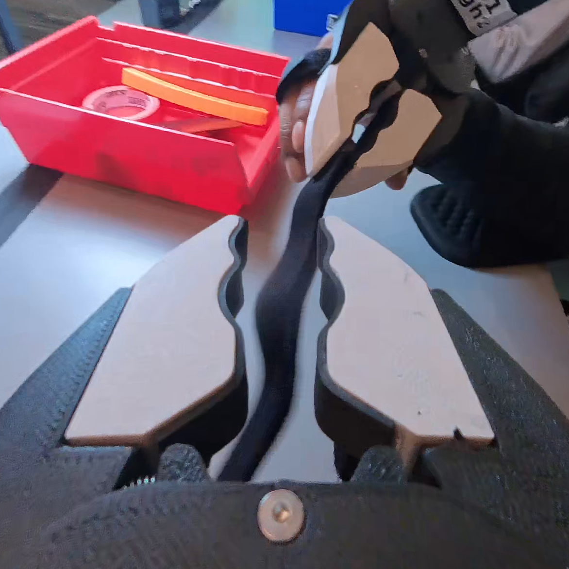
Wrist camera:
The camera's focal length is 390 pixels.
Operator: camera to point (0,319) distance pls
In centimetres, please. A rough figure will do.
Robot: 34 cm
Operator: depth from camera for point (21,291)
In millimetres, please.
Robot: 352 mm
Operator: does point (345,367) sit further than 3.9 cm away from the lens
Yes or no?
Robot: Yes
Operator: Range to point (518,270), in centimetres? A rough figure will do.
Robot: 43 cm
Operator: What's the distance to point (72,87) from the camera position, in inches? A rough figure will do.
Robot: 19 in
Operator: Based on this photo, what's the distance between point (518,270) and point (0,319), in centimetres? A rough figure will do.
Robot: 51 cm
